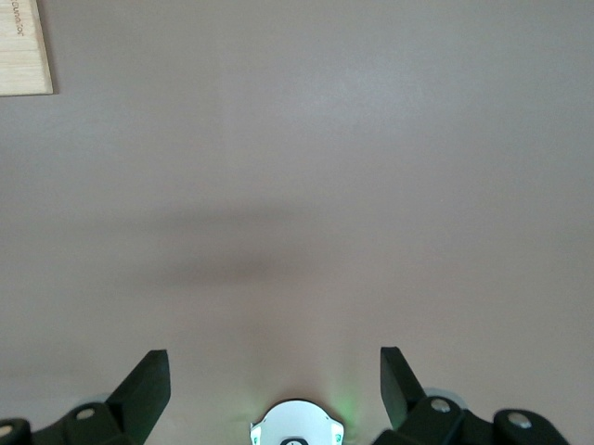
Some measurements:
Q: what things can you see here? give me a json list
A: ["pale wooden piece with lettering", "two black gripper fingers", "white rounded device", "plain grey surface"]
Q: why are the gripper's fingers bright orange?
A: they're not orange, they're black
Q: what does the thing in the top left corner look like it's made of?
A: it looks like it's made of light-coloured wood.
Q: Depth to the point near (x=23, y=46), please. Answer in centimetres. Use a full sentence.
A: The camera is separated from the point near (x=23, y=46) by 56.2 cm.
